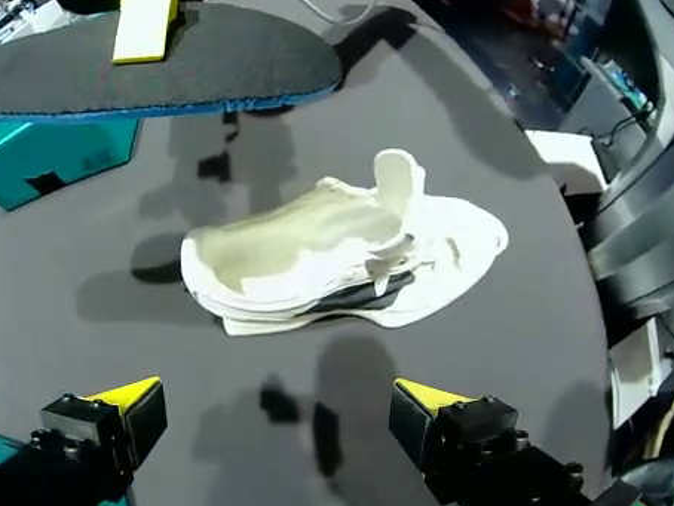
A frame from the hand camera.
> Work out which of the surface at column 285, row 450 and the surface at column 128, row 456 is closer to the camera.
The surface at column 128, row 456.
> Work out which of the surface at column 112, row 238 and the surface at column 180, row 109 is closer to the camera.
The surface at column 180, row 109.
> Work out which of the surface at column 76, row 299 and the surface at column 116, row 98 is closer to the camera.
The surface at column 116, row 98.
